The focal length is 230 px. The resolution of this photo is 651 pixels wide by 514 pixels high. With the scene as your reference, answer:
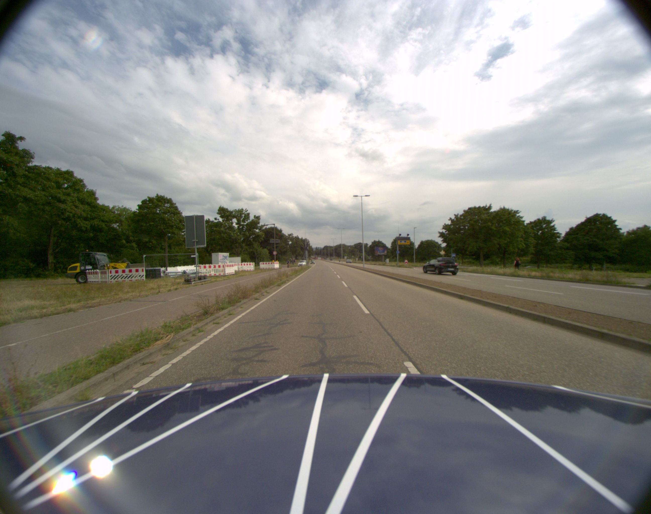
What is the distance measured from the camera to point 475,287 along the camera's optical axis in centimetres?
1297

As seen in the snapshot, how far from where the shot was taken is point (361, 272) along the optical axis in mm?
27343

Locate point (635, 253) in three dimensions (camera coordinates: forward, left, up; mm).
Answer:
(48626, -65556, 1322)

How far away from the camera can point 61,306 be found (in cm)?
805

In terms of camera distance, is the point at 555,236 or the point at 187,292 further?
the point at 555,236

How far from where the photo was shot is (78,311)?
7.19 meters

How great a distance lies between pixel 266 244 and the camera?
7145 centimetres

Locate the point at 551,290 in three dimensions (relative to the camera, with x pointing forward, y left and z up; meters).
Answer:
(12.28, -12.07, -1.65)

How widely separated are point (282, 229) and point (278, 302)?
70581 millimetres

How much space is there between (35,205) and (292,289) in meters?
25.1

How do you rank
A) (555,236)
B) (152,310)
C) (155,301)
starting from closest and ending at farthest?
(152,310) → (155,301) → (555,236)

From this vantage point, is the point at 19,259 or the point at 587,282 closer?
the point at 587,282

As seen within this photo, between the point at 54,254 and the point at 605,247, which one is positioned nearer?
the point at 54,254

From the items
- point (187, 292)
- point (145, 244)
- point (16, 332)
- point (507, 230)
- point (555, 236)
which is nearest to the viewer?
point (16, 332)

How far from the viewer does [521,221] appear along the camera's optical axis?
1597 inches

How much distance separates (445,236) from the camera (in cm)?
5213

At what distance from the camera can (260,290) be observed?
37.0ft

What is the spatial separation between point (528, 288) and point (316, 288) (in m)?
11.9

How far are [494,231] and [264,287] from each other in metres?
43.9

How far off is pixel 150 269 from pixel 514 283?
1019 inches

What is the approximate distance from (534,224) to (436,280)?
58.6 meters

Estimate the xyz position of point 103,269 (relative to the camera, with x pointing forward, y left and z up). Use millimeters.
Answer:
(18745, 18276, -838)

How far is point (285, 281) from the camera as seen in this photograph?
15932 mm
